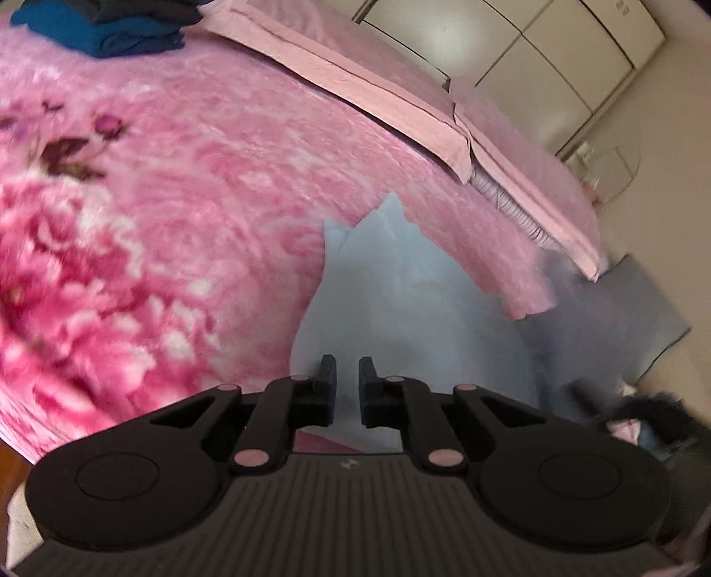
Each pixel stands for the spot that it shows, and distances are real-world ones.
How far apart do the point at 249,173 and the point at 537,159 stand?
916mm

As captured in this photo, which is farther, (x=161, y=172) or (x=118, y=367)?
(x=161, y=172)

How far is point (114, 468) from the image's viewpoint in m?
0.05

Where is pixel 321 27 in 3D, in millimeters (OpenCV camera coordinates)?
(-60, -566, 567)

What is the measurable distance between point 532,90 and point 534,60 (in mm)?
240

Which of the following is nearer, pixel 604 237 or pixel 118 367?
pixel 118 367

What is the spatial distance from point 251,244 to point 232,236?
1.5cm

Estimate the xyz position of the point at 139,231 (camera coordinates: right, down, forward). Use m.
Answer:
(-0.128, -0.032, 0.171)

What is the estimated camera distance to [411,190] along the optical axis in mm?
552

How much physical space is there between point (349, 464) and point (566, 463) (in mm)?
46

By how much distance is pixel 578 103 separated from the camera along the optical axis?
175.4cm

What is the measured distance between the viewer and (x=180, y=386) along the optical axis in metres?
0.14

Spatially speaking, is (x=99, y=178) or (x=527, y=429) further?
(x=99, y=178)

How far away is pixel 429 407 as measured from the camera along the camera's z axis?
3.25 inches

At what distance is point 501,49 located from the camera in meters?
1.64

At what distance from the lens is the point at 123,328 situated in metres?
0.13

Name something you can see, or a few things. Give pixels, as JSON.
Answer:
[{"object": "garment", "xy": [400, 310]}, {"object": "grey cushion", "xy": [630, 310]}]

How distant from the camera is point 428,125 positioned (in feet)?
2.22
